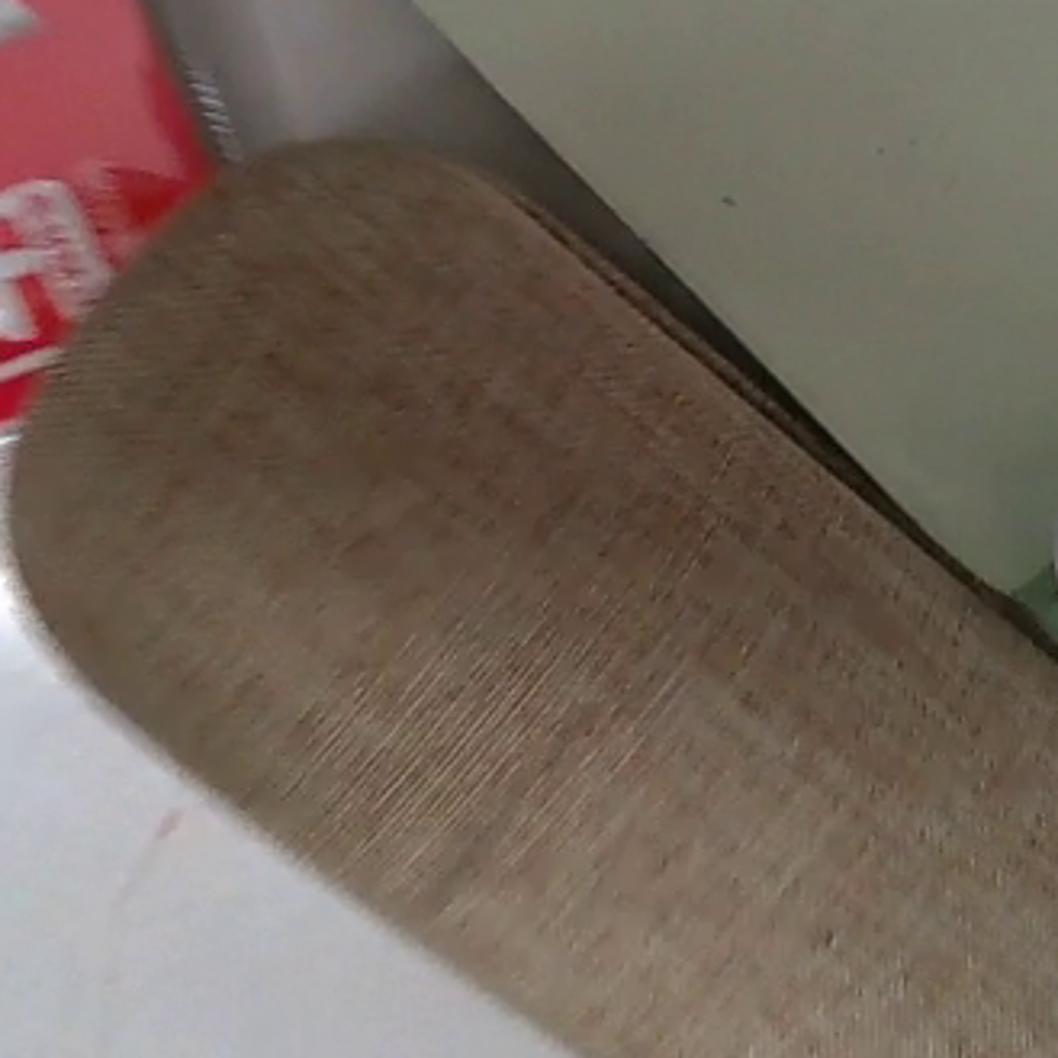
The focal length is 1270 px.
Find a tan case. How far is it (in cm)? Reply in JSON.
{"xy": [580, 712], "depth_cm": 10.9}
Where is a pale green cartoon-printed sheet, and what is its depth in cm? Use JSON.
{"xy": [966, 36], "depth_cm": 11.2}
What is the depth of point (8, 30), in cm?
11.8
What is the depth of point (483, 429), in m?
0.105
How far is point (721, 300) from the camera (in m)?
0.116
